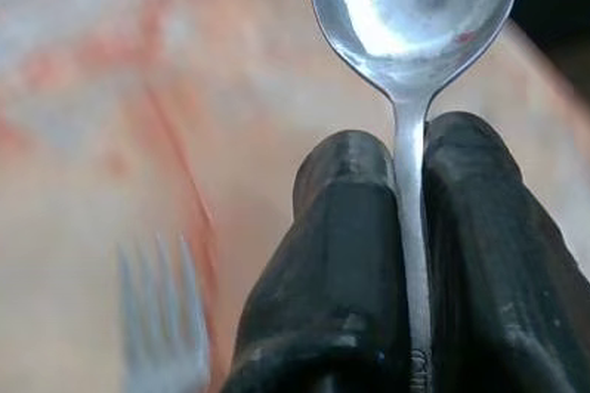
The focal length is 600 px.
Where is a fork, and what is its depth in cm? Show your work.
Position in the image: (163, 311)
Opposite edges: (124, 384), (208, 381)
Apparent span = sqrt((208 - 124)^2 + (384 - 381)^2) = 84 px
Actual span: about 2.2 cm
Depth = focal length * actual span / apparent span = 600 * 2.2 / 84 = 15.7 cm
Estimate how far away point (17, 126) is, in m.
0.232
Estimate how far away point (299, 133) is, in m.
0.224
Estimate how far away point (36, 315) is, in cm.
17.0
